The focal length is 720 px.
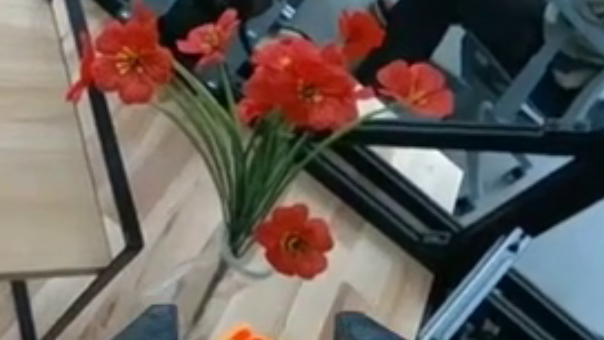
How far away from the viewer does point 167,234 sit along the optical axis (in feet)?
2.00

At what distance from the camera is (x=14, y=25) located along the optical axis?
0.44 m

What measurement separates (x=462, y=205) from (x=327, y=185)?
22.8cm

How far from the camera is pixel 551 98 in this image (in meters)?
1.86

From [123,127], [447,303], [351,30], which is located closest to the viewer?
[351,30]

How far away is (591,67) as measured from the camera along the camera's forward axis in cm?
176.8

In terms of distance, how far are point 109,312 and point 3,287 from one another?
0.08 m

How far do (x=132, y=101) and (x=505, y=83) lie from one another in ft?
5.87

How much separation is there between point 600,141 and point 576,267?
2098mm

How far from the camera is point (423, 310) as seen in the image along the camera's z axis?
75.0 centimetres

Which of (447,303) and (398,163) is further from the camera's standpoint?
(398,163)

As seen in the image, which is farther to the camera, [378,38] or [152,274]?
[152,274]

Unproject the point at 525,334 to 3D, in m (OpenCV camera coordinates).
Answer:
(0.235, 0.177, 0.797)

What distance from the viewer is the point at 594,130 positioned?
638 mm

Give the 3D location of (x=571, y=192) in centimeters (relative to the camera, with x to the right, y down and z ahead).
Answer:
(23.5, 2.1, 67.5)

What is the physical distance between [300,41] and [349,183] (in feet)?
1.33

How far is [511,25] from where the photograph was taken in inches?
75.17

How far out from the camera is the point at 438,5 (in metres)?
2.06

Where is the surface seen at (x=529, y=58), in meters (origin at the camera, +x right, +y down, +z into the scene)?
(0.553, -0.271, 1.898)

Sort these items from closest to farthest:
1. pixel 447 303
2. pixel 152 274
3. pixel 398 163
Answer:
pixel 152 274 < pixel 447 303 < pixel 398 163

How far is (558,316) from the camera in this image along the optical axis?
2.707 feet

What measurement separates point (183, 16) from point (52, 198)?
344 mm

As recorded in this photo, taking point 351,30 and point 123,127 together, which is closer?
point 351,30
